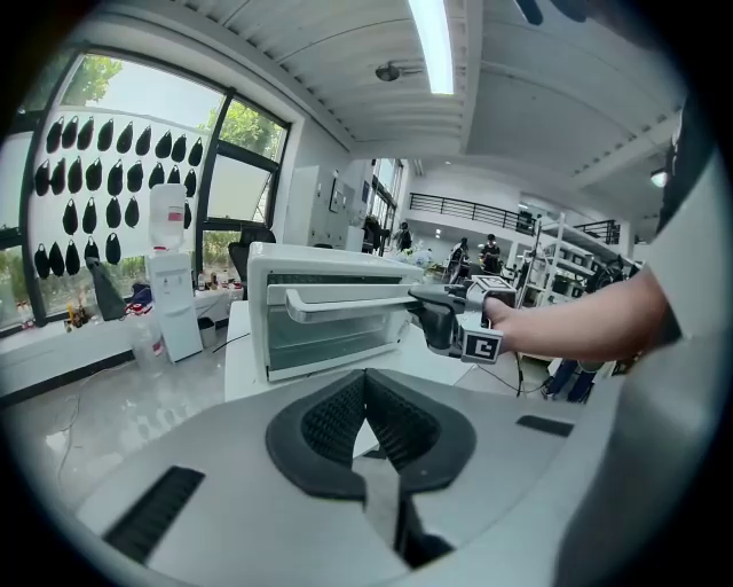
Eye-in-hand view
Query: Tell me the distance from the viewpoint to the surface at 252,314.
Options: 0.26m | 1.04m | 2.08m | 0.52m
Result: 0.26m
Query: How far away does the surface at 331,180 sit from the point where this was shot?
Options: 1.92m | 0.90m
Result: 1.92m
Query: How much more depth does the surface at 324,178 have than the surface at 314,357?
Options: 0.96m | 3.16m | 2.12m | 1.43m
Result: 1.43m
